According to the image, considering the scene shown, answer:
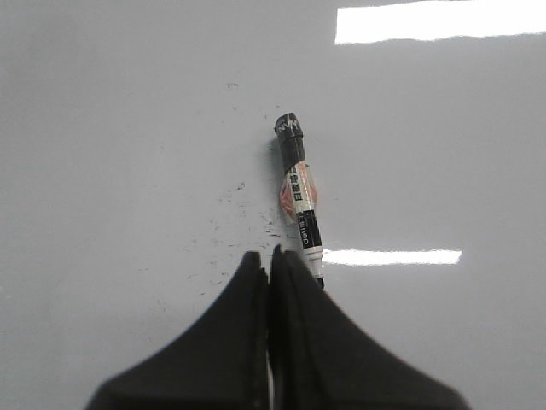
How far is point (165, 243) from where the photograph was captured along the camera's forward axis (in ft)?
1.120

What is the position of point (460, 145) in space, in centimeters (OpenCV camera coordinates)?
(15.4, -3.3, 34.8)

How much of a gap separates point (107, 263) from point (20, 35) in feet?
0.752

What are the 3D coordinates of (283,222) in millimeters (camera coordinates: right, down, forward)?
(8, 30, 341)

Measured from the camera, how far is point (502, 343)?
313mm

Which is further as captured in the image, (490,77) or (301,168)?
(490,77)

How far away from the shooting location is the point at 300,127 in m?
0.334

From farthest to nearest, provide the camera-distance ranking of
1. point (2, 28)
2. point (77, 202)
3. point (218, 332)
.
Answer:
point (2, 28), point (77, 202), point (218, 332)

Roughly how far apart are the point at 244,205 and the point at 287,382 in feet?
0.879

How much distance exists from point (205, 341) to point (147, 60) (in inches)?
13.76

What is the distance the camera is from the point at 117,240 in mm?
344

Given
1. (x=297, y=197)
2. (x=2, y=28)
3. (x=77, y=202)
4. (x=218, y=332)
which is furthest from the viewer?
(x=2, y=28)

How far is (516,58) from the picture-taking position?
361 mm

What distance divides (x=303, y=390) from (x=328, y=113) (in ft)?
1.021

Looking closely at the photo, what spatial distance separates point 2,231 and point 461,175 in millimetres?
380

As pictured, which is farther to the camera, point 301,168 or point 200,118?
point 200,118

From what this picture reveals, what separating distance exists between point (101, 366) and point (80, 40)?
28.0 centimetres

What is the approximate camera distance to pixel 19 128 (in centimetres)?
36.8

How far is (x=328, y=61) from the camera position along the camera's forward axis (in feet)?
1.210

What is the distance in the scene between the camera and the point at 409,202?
1.116 feet

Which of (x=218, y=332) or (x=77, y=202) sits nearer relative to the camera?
(x=218, y=332)

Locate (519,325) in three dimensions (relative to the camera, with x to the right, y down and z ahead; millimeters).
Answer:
(184, 104, 316)

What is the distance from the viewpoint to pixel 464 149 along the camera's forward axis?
1.139 feet
